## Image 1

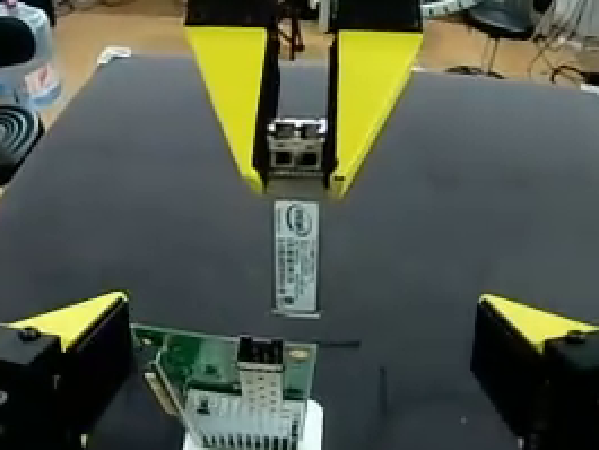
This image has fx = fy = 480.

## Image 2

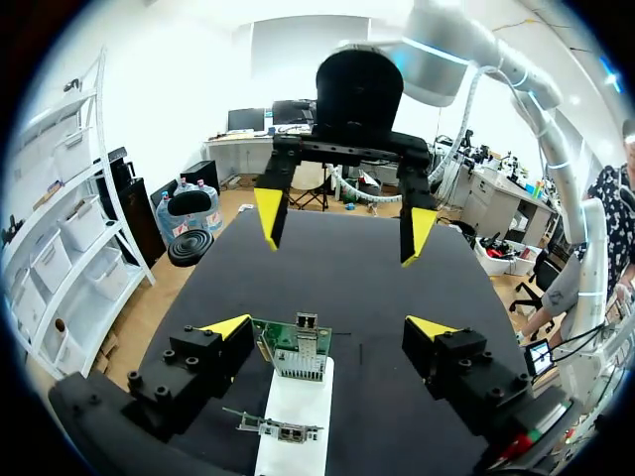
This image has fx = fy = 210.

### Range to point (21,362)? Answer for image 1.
6.6 cm.

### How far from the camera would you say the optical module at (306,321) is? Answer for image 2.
14.5 cm.

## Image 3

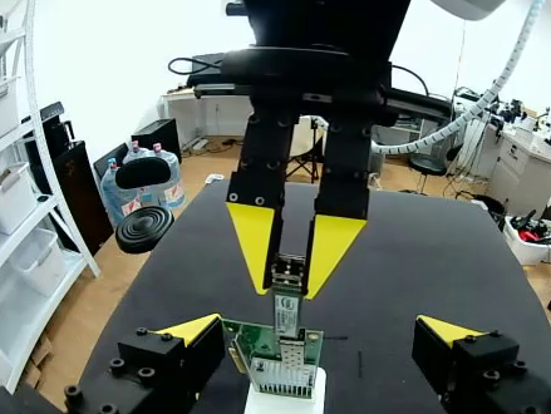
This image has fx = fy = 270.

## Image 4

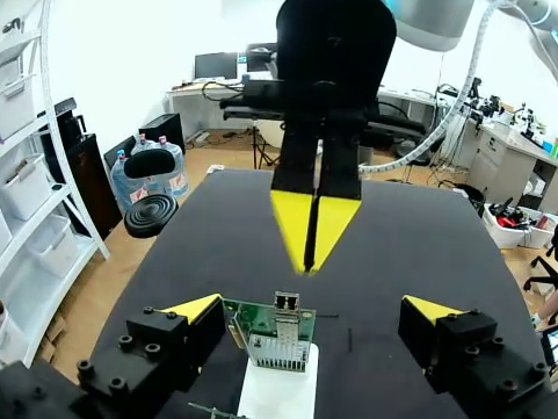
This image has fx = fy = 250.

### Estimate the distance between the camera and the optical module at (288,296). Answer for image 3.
12.4 cm.

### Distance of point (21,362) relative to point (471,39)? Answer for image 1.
273.1 cm.

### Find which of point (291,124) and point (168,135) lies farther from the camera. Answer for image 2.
Point (291,124).

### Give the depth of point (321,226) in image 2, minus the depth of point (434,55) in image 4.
-141.8 cm.

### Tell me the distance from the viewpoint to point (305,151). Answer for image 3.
187.6 cm.

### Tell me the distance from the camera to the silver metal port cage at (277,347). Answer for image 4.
18.5 cm.

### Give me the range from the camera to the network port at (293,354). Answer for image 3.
15.9 cm.

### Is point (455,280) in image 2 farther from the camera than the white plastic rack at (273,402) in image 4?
Yes.

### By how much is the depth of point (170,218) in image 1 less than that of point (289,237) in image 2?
10.3 cm.

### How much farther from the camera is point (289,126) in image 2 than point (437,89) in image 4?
64.5 cm.

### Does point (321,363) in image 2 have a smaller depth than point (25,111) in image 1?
Yes.

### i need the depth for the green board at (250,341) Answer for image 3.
16.0 cm.

